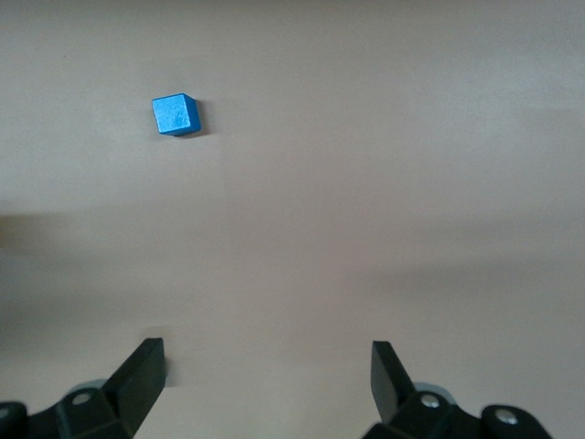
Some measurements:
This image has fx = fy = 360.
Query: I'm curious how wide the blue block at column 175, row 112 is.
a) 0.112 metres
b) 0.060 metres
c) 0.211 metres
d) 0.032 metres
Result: b)
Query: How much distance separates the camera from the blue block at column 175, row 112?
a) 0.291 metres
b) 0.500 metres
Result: b)
